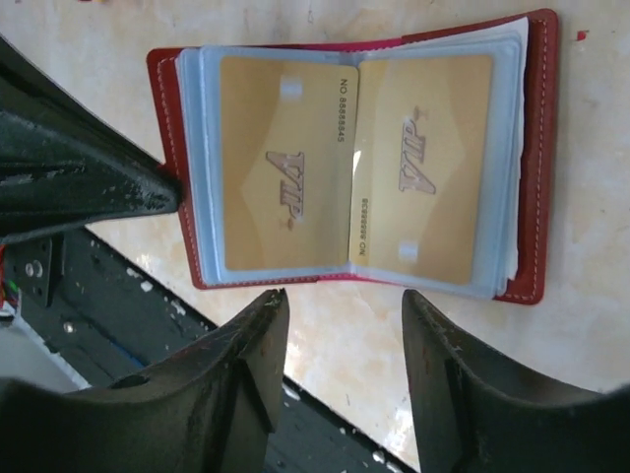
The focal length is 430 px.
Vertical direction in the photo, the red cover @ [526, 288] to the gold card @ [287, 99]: up.
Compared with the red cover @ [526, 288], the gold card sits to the left in the photo.
